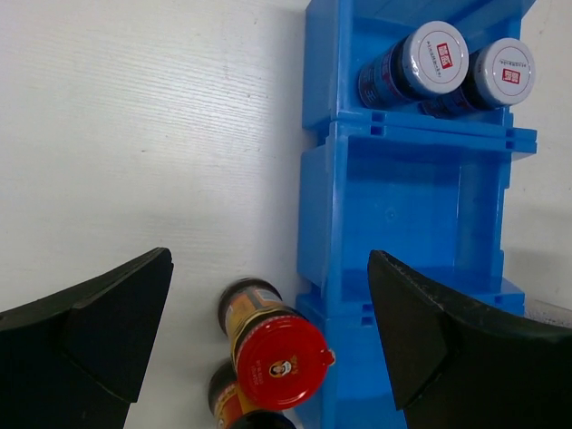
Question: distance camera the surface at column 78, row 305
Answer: 8.6 centimeters or so.

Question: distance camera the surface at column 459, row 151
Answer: 33.4 centimeters or so.

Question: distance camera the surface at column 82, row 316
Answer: 8.5 centimeters or so.

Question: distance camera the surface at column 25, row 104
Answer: 30.2 centimeters or so.

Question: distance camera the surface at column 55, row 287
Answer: 31.7 centimeters or so.

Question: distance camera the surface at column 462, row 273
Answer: 42.5 centimeters or so.

